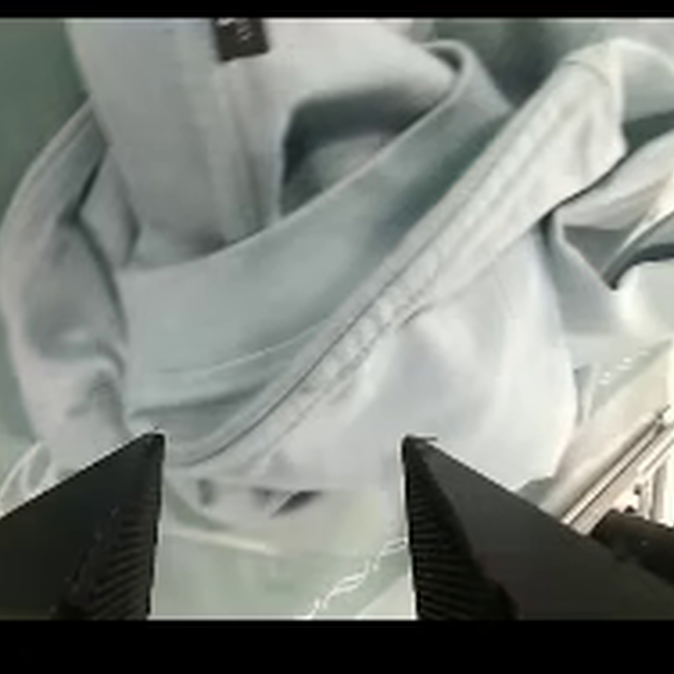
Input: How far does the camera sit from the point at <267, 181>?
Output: 20.3 centimetres
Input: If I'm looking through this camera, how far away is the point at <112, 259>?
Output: 22.4 centimetres
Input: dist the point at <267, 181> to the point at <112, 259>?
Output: 5.0 centimetres
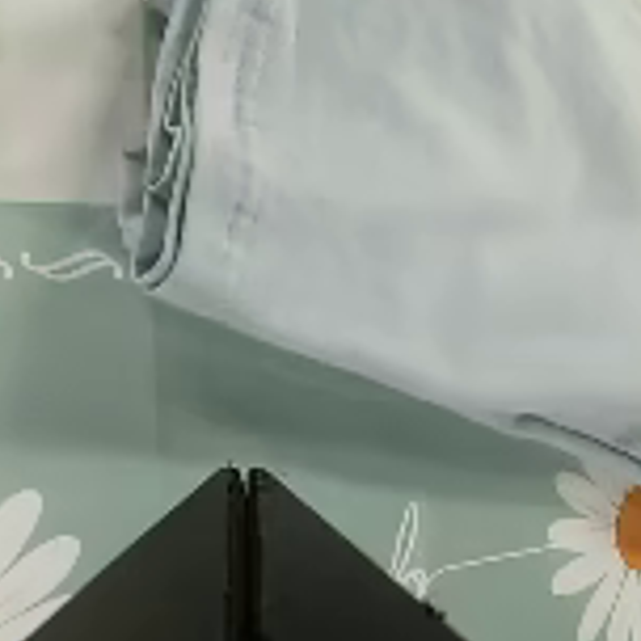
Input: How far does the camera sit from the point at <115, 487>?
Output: 31.2 centimetres
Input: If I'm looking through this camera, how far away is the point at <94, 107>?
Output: 31.2 centimetres
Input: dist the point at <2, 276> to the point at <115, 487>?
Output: 7.4 centimetres
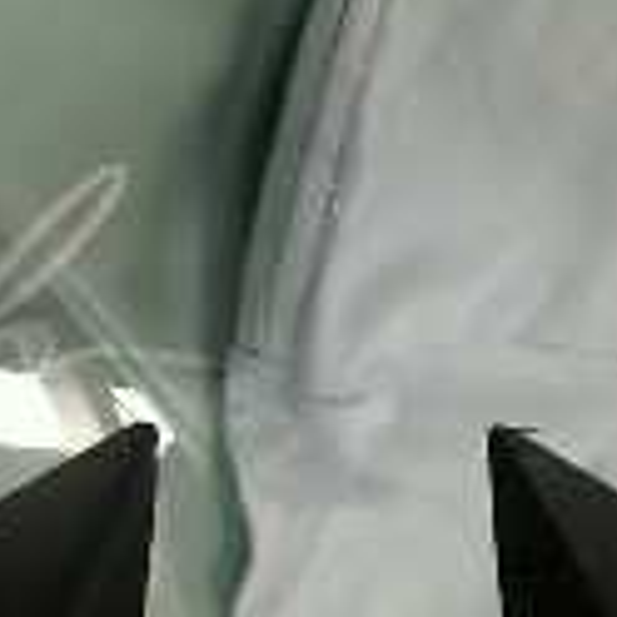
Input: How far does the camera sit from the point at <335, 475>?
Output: 24.9 centimetres
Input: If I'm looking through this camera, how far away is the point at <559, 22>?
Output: 21.0 centimetres
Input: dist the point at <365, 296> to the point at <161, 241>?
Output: 4.8 centimetres
